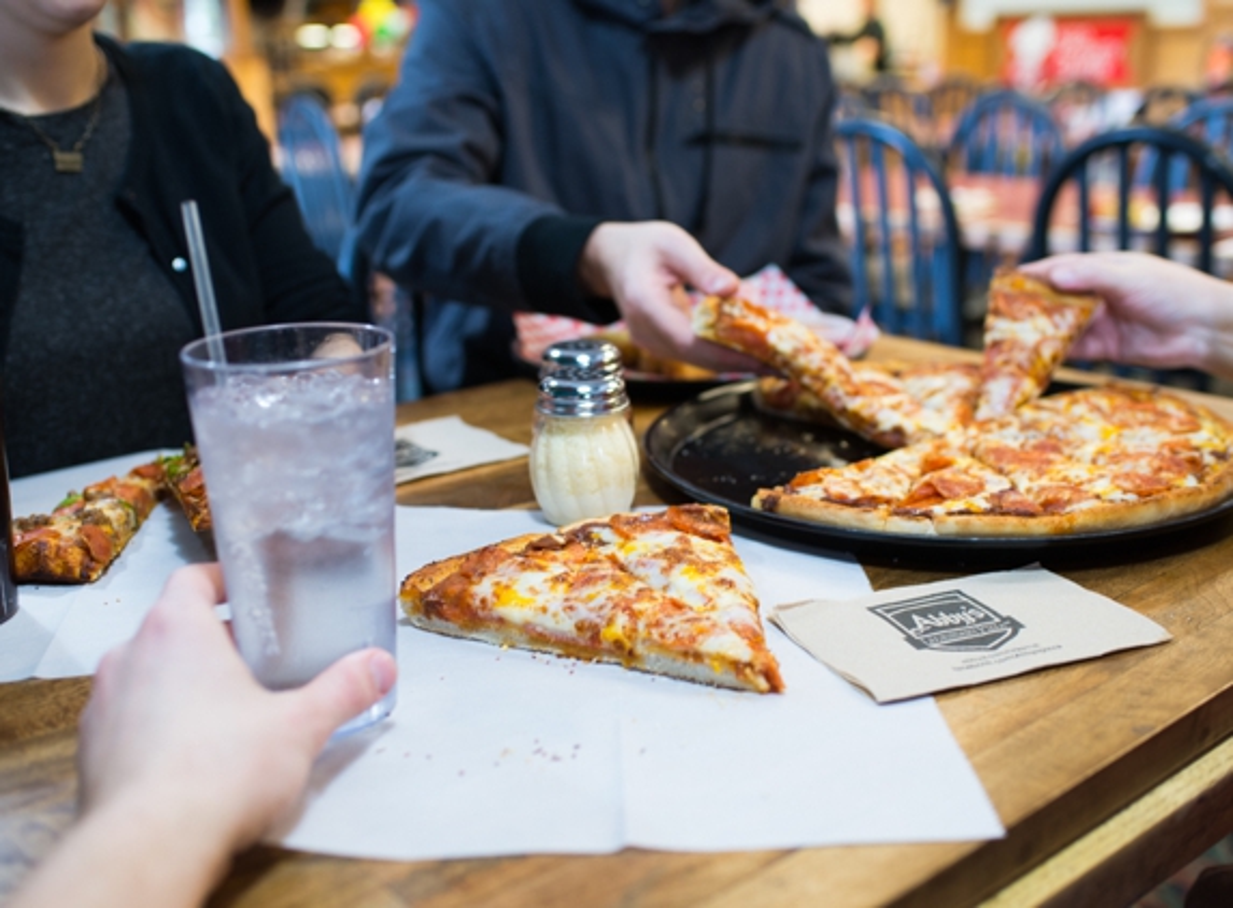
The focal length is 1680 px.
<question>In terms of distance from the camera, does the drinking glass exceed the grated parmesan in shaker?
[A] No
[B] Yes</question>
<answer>A</answer>
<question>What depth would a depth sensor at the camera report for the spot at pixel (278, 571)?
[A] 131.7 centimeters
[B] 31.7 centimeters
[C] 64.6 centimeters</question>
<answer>C</answer>
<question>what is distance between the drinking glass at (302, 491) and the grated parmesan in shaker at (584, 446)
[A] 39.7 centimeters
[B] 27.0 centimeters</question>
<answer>B</answer>
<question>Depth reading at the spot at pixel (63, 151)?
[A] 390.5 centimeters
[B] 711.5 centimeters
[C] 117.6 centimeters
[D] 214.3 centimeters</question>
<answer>C</answer>
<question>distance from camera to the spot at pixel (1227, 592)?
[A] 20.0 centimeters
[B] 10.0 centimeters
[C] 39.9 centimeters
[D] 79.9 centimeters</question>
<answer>D</answer>
